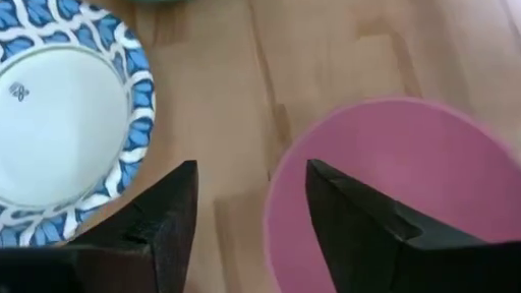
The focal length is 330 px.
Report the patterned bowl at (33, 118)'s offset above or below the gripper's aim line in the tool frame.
down: 3.3 cm
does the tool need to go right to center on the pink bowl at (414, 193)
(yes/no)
yes
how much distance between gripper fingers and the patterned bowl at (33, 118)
about 23.1 cm
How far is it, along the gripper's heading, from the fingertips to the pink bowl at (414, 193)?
about 10.0 cm
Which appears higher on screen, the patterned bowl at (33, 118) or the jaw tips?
the patterned bowl at (33, 118)
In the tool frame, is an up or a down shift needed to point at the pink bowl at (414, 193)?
down
